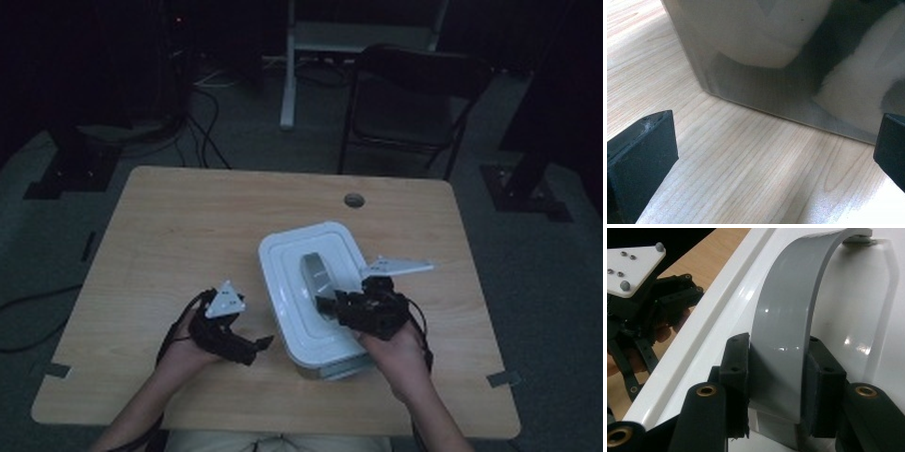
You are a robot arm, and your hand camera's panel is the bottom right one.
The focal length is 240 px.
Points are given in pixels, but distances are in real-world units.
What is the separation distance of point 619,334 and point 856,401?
0.206 m

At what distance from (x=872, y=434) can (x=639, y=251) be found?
0.678ft

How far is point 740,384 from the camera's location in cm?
7.5

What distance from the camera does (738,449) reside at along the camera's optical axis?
4.51 inches

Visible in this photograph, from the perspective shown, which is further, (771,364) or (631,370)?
(631,370)

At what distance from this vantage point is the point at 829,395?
0.074 metres

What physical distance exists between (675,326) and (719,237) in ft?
1.104

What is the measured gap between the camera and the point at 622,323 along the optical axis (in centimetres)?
20.8

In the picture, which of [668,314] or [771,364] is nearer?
[771,364]

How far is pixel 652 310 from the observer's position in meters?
0.229

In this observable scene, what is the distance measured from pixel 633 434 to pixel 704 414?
0.018m

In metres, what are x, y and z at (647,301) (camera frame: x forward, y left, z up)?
(0.229, 0.107, 0.037)

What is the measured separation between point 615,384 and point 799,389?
1.170 ft

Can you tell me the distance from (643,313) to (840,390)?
0.203 m

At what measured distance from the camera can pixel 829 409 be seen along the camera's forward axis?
76 millimetres

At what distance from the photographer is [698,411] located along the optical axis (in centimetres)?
6.2

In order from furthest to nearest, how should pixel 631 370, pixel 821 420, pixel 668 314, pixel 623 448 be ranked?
pixel 668 314
pixel 631 370
pixel 821 420
pixel 623 448

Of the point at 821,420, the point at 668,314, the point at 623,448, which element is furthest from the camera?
the point at 668,314

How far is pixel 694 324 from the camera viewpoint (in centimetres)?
18.5

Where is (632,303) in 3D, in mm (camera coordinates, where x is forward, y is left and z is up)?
(205, 109, 33)

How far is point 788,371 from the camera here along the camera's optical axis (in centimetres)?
8.8

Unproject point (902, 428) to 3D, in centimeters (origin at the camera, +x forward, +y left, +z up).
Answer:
(5.7, -3.5, -2.1)
